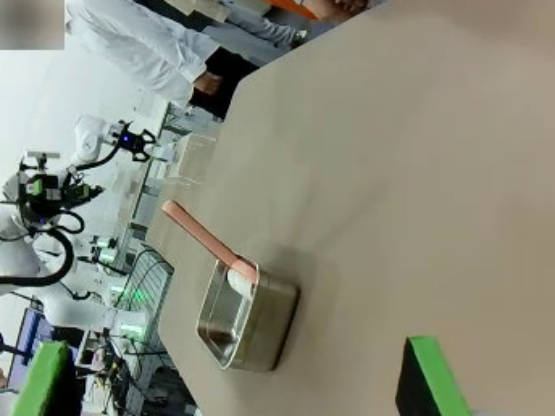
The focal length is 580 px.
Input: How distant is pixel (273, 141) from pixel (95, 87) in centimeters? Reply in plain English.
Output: A straight line from pixel (95, 87) to pixel (273, 141) would be 352.4 cm long.
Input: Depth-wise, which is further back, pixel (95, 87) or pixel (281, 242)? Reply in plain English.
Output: Comparing how far pixel (95, 87) and pixel (281, 242) are from the camera, the farther is pixel (95, 87).
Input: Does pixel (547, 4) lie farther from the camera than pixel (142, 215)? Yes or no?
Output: no
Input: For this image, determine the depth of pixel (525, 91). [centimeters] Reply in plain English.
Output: The range from the camera to pixel (525, 91) is 40.4 cm.
